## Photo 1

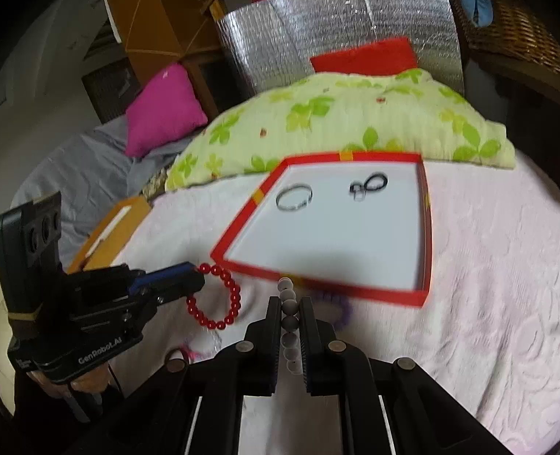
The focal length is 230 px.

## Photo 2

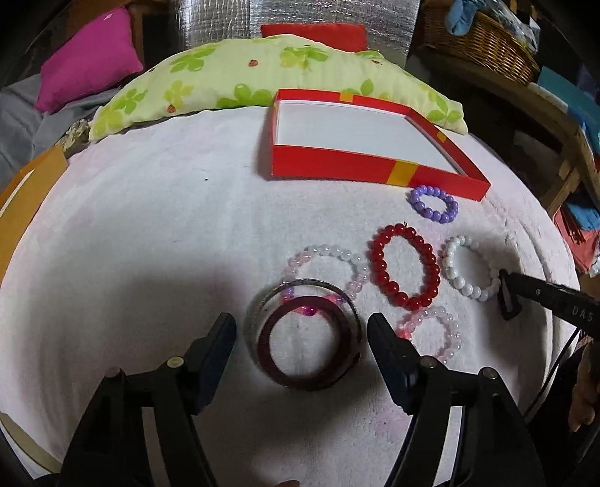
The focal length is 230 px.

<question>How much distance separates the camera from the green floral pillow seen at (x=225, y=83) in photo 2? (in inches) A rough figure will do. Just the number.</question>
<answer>12</answer>
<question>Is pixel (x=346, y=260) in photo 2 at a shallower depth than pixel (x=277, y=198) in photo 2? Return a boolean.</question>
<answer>true</answer>
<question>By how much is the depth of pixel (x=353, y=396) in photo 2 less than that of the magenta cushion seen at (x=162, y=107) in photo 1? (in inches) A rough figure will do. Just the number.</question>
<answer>24</answer>
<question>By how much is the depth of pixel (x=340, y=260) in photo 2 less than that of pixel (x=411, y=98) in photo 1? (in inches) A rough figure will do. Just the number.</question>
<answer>7</answer>
